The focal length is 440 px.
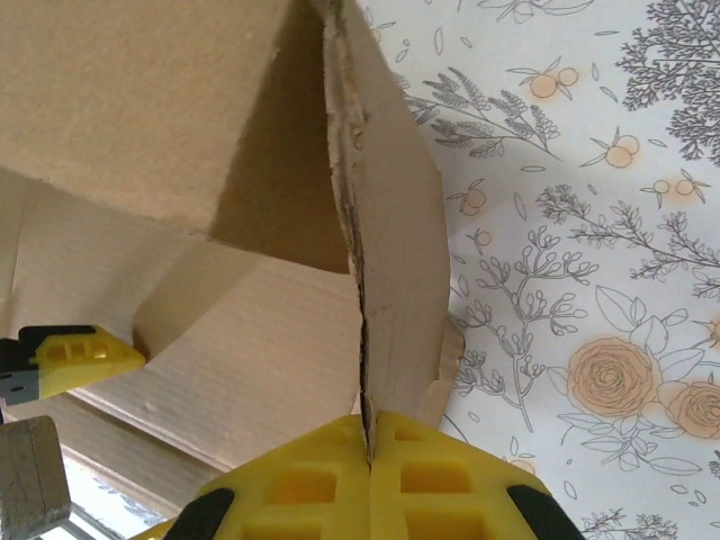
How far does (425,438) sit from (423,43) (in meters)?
0.202

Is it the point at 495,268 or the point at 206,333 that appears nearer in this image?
the point at 495,268

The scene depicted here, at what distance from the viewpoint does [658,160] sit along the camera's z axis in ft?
0.639

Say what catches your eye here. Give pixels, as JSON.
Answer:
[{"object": "upright side wall", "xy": [388, 225]}]

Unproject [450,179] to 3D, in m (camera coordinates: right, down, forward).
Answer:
(0.044, -0.045, 0.222)

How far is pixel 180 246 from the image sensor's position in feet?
0.889

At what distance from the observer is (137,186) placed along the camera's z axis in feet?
0.259

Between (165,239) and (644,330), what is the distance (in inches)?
10.56

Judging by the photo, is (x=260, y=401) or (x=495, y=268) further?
(x=260, y=401)

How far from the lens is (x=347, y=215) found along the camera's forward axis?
0.067m

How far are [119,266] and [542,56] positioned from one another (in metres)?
0.275

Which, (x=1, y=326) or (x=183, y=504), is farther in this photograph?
(x=1, y=326)

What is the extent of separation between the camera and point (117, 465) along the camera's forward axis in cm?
30.2

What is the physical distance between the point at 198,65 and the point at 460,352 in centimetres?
18.8

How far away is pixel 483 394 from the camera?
8.92 inches

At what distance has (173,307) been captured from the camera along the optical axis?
27.6 centimetres

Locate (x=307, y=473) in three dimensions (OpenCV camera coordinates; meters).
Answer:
(-0.009, 0.033, 0.072)

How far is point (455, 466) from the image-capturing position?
7.0 cm
